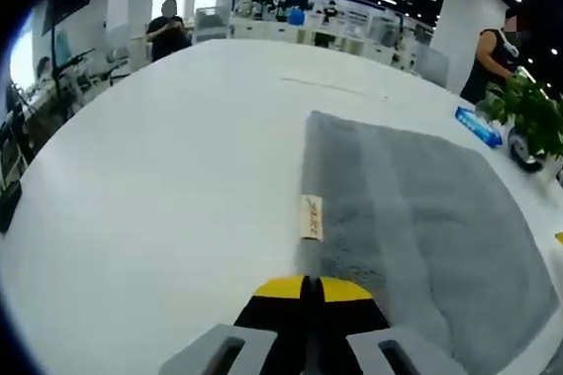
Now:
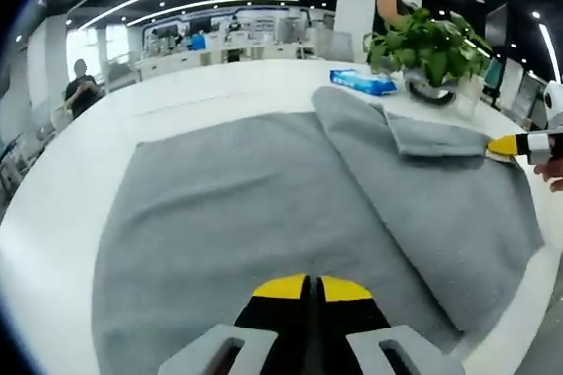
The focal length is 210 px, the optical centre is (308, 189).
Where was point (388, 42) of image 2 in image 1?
[507, 100]
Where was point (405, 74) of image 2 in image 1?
[511, 134]
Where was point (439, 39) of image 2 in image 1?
[546, 116]
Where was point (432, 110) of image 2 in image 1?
[523, 174]
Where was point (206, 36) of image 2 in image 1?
[306, 13]
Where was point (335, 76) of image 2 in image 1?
[461, 114]
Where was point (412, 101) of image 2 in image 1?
[510, 160]
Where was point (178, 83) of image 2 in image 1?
[306, 58]
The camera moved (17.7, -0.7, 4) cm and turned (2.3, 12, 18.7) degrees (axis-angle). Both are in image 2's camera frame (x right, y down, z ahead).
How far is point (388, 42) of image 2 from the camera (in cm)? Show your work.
Match in image 1: (507, 100)
Lens distortion: too large to triangulate
Estimated depth: about 45.5 cm
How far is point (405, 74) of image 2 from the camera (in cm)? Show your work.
Match in image 1: (511, 134)
Lens distortion: too large to triangulate
Estimated depth: about 47.2 cm
